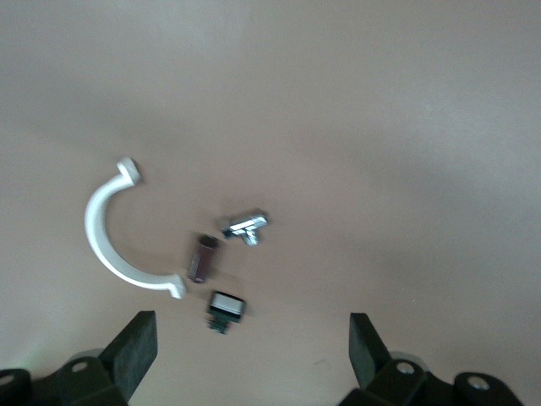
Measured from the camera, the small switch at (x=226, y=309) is 46 cm away.
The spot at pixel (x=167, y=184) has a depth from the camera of 42 cm.
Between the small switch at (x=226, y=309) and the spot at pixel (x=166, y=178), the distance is 20 cm.
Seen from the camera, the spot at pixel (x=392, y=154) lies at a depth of 39 cm.
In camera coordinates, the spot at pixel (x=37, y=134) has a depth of 41 cm.
